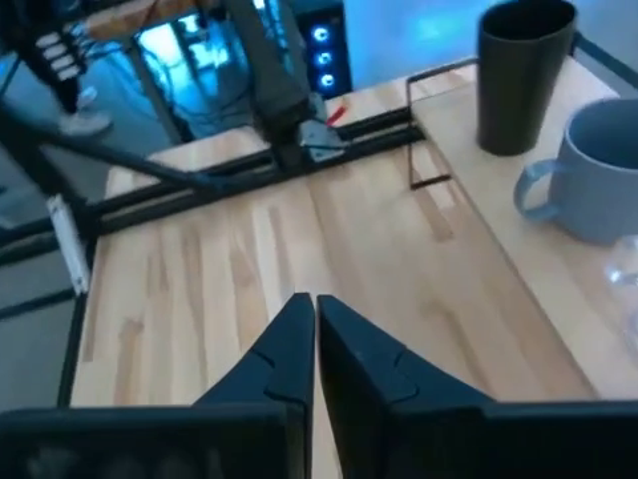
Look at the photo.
- camera depth of pixel 392,269: 578 mm.
- pixel 624,439 vs pixel 375,59 farther: Pixel 375,59.
- pixel 513,317 ↔ pixel 165,125 distance: 1645 mm.
- pixel 51,194 depth value: 628 mm.
